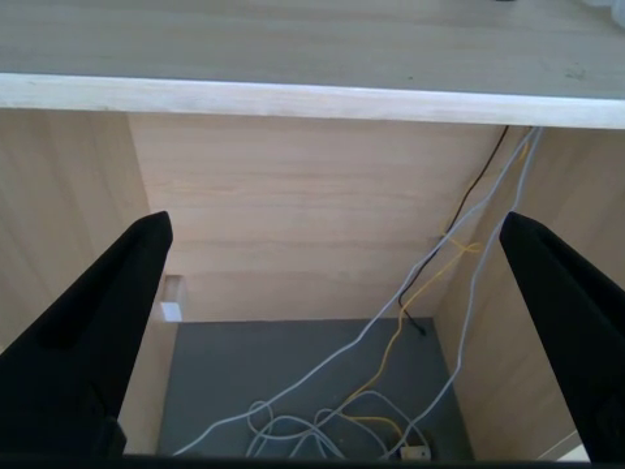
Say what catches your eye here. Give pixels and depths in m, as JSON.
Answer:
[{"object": "counter", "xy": [281, 89], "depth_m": 0.237}]

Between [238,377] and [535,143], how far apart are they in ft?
2.873

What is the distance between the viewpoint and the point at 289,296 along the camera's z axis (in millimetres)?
1136

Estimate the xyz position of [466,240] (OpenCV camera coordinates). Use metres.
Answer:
(0.375, 0.017, 1.033)

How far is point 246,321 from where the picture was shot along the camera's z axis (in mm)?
1199

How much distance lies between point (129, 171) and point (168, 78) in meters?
0.543

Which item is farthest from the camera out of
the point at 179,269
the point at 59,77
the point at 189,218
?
the point at 179,269

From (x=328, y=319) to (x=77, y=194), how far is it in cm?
84.1

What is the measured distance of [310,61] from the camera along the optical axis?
10.13 inches

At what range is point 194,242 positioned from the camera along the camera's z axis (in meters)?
0.948

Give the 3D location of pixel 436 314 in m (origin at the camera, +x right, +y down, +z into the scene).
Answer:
(0.364, 0.238, 1.241)

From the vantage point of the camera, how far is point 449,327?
116.1 centimetres

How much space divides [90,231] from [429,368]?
0.945 metres

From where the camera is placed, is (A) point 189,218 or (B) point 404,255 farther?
(B) point 404,255

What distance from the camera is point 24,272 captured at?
414 millimetres

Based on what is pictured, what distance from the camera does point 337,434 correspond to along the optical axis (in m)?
1.031

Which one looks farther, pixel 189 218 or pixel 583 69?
pixel 189 218

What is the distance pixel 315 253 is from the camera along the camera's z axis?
3.361ft
